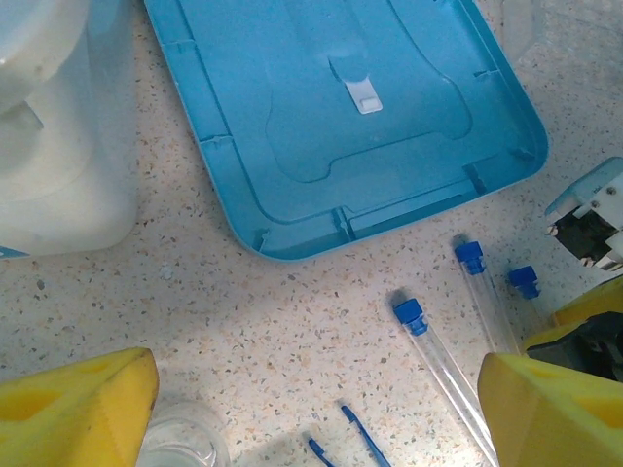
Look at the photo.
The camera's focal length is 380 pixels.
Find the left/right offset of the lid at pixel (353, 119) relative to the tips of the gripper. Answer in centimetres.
2.4 cm right
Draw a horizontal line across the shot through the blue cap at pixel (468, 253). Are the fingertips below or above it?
below
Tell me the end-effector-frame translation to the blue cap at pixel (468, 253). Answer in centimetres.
9.9 cm right, 5.2 cm down and 14.9 cm forward
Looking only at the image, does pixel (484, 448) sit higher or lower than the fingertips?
lower
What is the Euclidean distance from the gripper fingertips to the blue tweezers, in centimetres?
about 13.6 cm
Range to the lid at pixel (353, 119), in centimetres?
about 26.3 cm
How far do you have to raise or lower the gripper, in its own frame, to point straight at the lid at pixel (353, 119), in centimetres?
2.4 cm up
